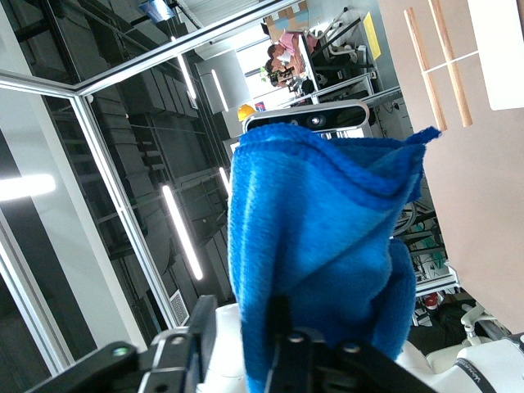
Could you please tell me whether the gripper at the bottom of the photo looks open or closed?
The gripper looks partly closed, with its jaw on the blue fabric.
how much do i slide the jaws over and up or down so they're lined up on the cloth at [327, 245]
Give it in metres. Tell me briefly.
Adjust 0.035 meters to the right and 0.046 meters up.
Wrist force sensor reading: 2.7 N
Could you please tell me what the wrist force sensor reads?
2.7 N
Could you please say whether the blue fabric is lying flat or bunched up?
The blue fabric is bunched up and hanging in folds.
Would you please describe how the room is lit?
The room is lit by bright, long white tube lights on the ceiling.
